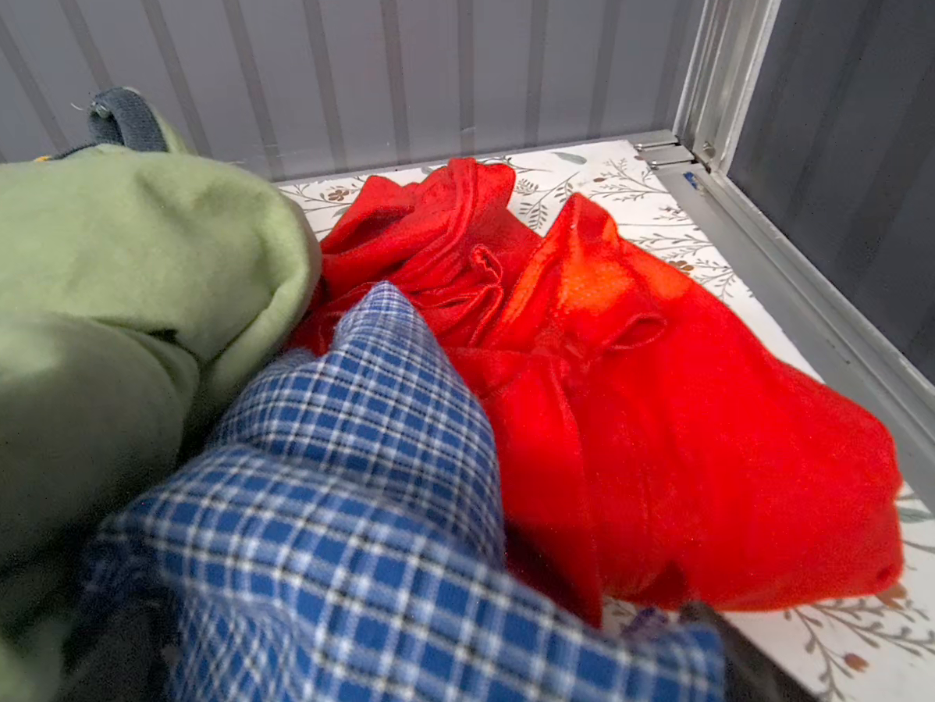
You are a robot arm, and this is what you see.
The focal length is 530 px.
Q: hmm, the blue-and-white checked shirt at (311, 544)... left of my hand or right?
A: The answer is left.
